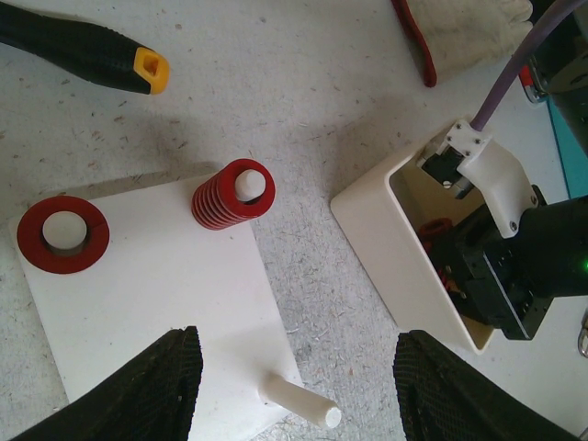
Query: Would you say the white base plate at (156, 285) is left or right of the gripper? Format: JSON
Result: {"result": "left"}
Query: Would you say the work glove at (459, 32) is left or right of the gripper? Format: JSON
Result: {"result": "right"}
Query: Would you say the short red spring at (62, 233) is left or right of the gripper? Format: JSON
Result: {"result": "left"}
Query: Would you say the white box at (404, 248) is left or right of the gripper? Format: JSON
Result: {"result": "right"}
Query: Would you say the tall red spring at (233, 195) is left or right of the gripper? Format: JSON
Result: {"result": "left"}
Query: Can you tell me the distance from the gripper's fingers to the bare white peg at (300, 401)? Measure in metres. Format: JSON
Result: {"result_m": 0.107}
